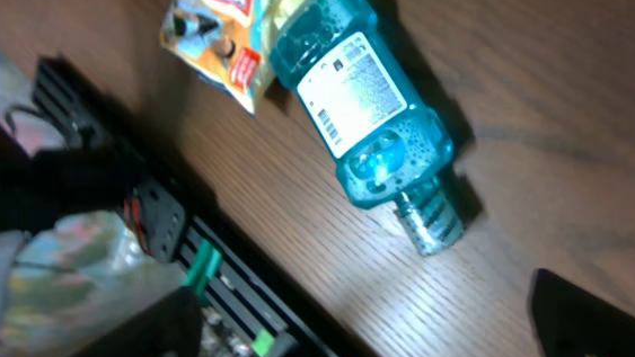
1. Suppose a toss meant for the bottle at pixel (387,142) hit the packet at pixel (231,9) instead. Did it go wide to the right or left of the target, as seen by the camera?
a) right
b) left
b)
2. Suppose the robot picks up the packet at pixel (231,9), then the bottle at pixel (387,142). Which way does its hand move between the picks, left or right?
a) left
b) right
b)
